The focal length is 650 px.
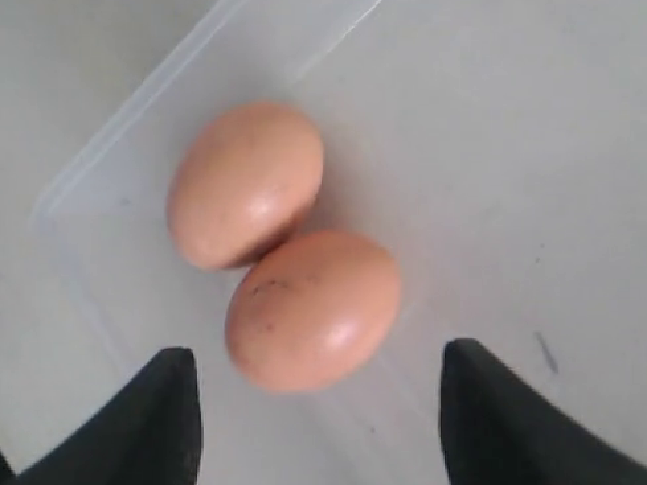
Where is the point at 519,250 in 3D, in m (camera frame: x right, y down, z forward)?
(0.059, 0.002, 0.200)

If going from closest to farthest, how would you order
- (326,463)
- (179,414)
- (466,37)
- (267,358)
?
(179,414), (267,358), (466,37), (326,463)

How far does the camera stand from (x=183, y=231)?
0.187m

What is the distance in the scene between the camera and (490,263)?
0.204 metres

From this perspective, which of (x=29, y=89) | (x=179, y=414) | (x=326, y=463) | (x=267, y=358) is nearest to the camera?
(x=179, y=414)

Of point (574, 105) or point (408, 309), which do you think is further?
point (408, 309)

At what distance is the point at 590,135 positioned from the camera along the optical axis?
0.190 meters

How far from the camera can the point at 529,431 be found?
0.283 ft

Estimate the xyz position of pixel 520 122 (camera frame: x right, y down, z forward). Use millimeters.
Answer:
(59, -36, 197)

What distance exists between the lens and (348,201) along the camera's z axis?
21.9 cm

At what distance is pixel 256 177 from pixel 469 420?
0.098m

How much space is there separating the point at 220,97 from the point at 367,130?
0.057m

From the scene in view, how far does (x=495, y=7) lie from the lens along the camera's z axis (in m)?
0.196

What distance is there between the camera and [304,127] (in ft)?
0.609

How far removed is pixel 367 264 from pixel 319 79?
0.244 feet

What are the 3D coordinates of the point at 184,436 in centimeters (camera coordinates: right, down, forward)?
(-2.3, 3.2, 10.8)

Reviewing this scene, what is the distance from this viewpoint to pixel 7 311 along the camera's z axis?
28.0 cm

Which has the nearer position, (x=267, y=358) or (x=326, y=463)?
(x=267, y=358)

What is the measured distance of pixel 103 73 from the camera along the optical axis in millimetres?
250

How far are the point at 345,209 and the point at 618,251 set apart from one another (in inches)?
3.28

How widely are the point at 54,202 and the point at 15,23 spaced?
3.00 inches

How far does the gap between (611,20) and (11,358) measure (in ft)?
0.856
